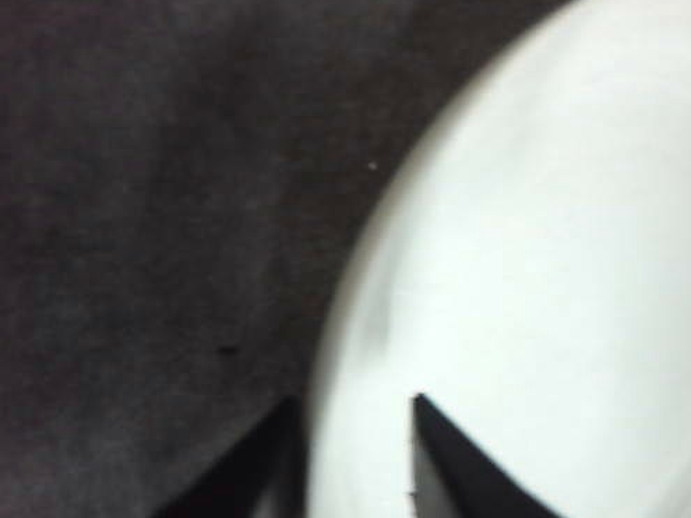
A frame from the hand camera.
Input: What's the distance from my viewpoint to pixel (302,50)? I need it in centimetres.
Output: 12.1cm
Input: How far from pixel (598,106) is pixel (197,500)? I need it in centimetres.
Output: 11.0cm
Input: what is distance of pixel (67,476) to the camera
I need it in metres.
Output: 0.120m
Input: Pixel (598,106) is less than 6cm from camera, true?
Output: no
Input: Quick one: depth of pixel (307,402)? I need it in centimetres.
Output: 13.5cm
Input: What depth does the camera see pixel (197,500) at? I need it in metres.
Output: 0.085m
